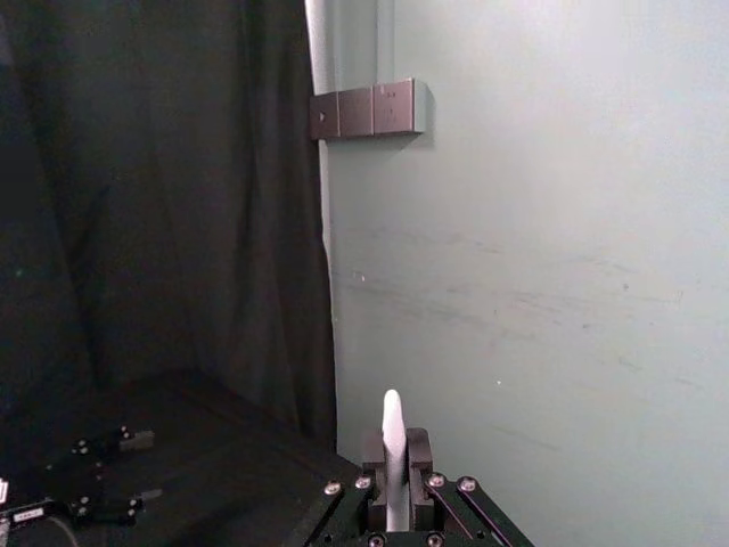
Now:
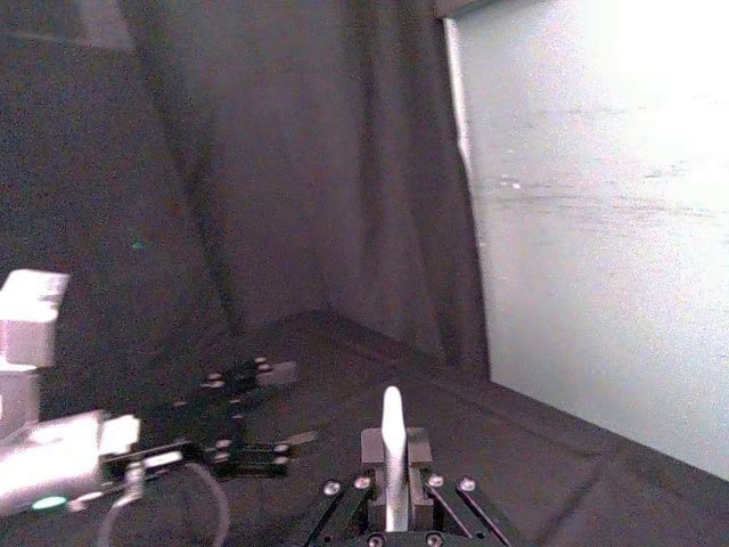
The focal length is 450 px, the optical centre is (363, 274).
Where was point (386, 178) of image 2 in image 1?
[259, 259]
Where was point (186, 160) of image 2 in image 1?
[71, 229]
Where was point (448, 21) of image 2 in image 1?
[322, 142]
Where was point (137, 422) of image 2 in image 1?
[6, 484]
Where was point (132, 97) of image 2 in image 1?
[25, 171]
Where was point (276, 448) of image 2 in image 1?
[130, 502]
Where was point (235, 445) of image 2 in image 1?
[95, 500]
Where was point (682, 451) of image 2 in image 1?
hidden
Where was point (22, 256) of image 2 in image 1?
out of view
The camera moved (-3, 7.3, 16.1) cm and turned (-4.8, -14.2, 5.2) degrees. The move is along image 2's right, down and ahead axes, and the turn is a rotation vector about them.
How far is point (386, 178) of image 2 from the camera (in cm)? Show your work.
Match in image 1: (259, 259)
Lens distortion: small
With the camera's turn undone = (259, 259) rotated by (4.8, 14.2, -5.2) degrees = (369, 226)
Parallax in y = 226 - 178 = 48 px
Pixels from centre = 226 - 274 = -48 px
Depth = (focal length * move down - pixels from centre * move ahead) / parallax = (450 * 7.3 - (-48) * 16.1) / 48 = (3285 - (-772.8)) / 48 = 4057.8 / 48 = 84.5 cm
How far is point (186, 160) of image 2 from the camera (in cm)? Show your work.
Match in image 1: (71, 229)
Lens distortion: small
With the camera's turn undone = (71, 229) rotated by (4.8, 14.2, -5.2) degrees = (204, 217)
Parallax in y = 217 - 160 = 57 px
Pixels from centre = 217 - 274 = -57 px
Depth = (focal length * move down - pixels from centre * move ahead) / parallax = (450 * 7.3 - (-57) * 16.1) / 57 = (3285 - (-917.7)) / 57 = 4202.7 / 57 = 73.7 cm
